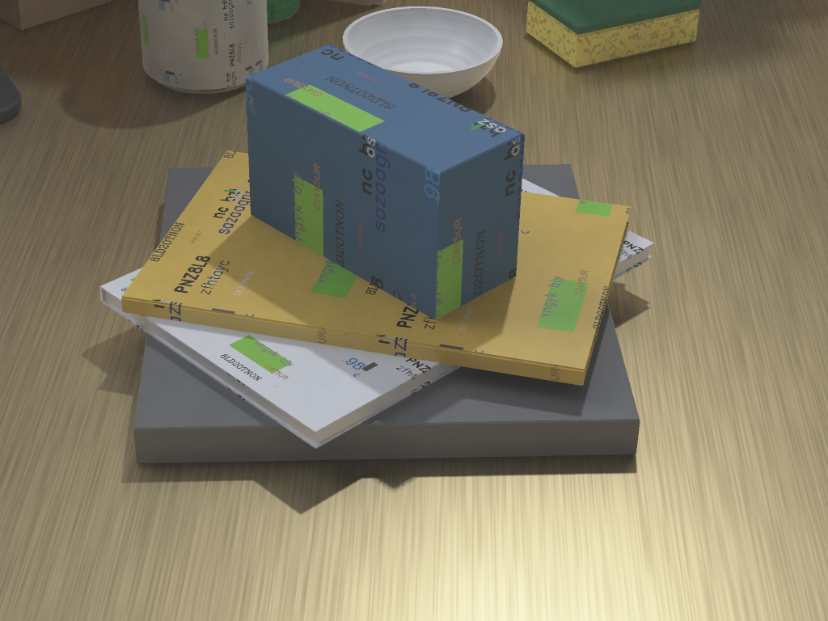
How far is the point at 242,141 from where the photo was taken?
42.84 inches

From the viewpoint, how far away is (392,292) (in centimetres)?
86.4

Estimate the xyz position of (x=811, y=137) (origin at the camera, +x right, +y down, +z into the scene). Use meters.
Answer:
(0.259, -0.113, 1.108)

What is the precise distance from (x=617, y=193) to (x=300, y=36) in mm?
301

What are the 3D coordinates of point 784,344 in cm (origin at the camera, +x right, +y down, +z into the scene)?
(19.8, 1.8, 90.9)

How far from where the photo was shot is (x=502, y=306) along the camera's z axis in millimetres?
860

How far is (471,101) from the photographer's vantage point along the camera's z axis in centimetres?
114.1

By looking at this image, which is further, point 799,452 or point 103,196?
point 103,196

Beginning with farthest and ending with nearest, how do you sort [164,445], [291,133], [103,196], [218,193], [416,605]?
[103,196] → [218,193] → [291,133] → [164,445] → [416,605]

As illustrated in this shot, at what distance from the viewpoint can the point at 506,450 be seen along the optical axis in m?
0.82

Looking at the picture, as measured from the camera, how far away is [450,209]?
0.82 m

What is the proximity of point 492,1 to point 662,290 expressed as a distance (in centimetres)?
40.6

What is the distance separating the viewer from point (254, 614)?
0.73 meters

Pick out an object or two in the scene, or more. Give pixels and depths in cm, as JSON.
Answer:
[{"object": "bowl", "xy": [427, 46], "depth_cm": 118.4}]

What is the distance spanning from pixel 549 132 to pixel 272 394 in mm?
370

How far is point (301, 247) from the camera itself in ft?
2.96

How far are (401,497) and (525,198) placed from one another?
0.742ft
